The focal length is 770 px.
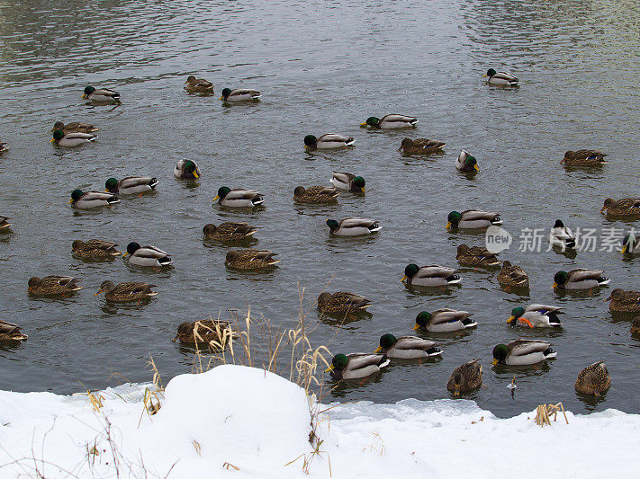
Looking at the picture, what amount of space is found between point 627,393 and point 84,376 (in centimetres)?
842

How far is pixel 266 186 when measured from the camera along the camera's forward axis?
20.3 m

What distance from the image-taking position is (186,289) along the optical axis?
50.1ft

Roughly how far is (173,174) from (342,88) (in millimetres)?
9531

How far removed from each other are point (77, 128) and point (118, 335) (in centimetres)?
1231

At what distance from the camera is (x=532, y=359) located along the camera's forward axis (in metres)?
12.5

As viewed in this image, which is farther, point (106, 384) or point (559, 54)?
point (559, 54)

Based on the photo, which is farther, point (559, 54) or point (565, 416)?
point (559, 54)

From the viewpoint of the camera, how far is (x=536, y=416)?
9584 mm

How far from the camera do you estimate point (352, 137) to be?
23182mm

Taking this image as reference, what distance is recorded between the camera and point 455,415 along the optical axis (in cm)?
1093

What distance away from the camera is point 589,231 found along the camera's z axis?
1702cm

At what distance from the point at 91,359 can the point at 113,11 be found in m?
35.8

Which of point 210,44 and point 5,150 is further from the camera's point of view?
point 210,44

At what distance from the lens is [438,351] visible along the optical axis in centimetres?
1299

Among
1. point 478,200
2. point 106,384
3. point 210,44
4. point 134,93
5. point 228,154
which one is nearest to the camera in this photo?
point 106,384

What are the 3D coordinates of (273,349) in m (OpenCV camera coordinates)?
(-0.78, 1.84, 12.87)

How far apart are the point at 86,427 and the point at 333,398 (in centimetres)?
497

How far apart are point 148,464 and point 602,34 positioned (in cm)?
3291

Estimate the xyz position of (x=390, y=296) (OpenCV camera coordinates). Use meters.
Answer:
(1.36, 1.10, 14.91)

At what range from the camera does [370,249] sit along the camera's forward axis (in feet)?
55.2

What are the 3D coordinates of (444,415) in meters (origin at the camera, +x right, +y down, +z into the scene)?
(1.77, 2.51, 10.96)

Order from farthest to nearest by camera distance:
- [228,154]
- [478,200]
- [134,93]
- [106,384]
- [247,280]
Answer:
[134,93] → [228,154] → [478,200] → [247,280] → [106,384]
